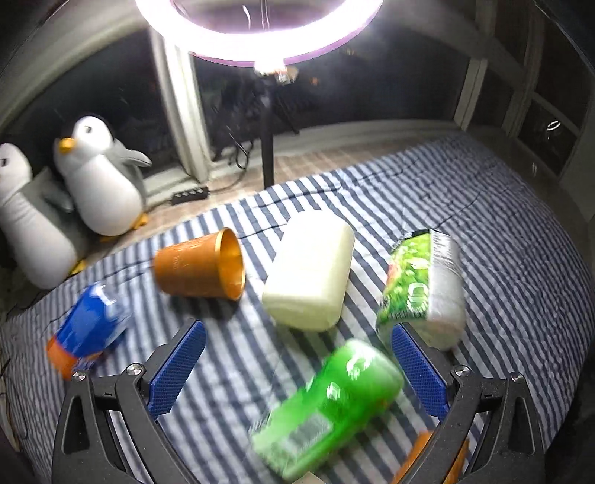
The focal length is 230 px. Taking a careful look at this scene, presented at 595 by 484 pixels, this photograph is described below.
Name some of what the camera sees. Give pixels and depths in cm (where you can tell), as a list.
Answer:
- green bottle (327, 406): 13.6 cm
- striped bedspread (428, 209): 32.7 cm
- white block (311, 272): 18.7 cm
- green-labelled tub (424, 287): 16.6 cm
- orange-brown cup (201, 265): 19.5 cm
- blue bottle (89, 328)

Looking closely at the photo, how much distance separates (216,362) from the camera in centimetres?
20.2

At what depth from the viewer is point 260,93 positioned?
0.888 ft

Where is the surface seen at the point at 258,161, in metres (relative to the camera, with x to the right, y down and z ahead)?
(-0.077, -0.177, 0.411)

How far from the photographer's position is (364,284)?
25.6cm

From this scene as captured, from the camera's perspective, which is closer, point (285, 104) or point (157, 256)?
point (157, 256)

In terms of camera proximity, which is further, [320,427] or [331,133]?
[331,133]

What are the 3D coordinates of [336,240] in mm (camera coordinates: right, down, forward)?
(35, -13, 212)

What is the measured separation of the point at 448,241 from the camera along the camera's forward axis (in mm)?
191

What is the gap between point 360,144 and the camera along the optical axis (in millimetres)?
468

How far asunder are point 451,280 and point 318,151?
37.3cm

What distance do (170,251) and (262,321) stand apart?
4.74 inches

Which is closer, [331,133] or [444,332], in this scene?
[444,332]

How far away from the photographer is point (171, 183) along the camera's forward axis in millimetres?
368

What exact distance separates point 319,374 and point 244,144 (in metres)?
0.355

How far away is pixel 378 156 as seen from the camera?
44.5 cm

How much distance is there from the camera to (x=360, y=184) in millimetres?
352

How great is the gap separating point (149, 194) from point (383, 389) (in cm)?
45.0
